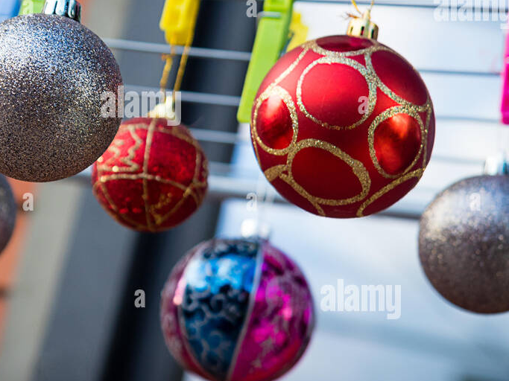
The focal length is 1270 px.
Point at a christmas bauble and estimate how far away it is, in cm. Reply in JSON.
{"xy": [39, 97], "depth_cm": 44.6}
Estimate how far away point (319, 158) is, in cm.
46.8
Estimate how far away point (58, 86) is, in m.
0.447
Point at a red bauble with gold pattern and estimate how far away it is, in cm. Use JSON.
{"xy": [343, 126], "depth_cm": 46.4}
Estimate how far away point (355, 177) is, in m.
0.468
